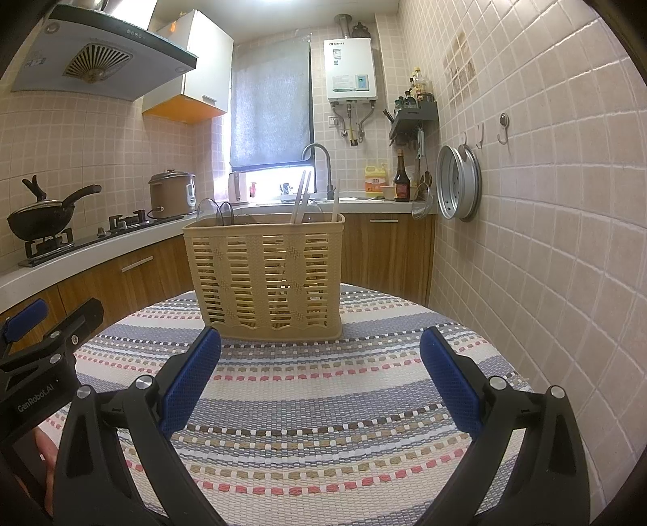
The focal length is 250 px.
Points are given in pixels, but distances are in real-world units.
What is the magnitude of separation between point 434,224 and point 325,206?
55.2 cm

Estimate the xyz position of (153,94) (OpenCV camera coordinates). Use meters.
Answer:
(-0.986, -0.986, 0.942)

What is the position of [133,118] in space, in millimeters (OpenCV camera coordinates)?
(-1101, -843, 939)

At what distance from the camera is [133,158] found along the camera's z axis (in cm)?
102.7

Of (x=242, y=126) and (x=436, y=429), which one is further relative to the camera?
(x=242, y=126)

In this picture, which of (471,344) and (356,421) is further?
(471,344)

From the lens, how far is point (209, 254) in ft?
0.850

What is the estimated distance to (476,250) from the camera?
2.195 ft

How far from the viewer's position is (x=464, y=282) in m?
0.778

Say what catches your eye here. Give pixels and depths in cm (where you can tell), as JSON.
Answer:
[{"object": "white water heater", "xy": [350, 69]}, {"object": "black wok", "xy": [41, 219]}, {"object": "rice cooker", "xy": [172, 192], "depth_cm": 106.6}, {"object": "window blind", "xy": [269, 105]}, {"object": "tan slatted utensil basket", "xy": [267, 275], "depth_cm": 26.5}, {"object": "white counter", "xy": [101, 247]}]

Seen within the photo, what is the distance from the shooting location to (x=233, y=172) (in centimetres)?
153.9

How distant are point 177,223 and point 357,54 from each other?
1.586 meters

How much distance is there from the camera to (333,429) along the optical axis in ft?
0.569

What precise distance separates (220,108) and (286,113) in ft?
1.659

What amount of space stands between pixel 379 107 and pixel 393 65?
345 mm

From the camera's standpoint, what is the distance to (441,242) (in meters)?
1.054

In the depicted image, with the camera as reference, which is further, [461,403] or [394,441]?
[394,441]

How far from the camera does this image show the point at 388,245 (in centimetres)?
121.9
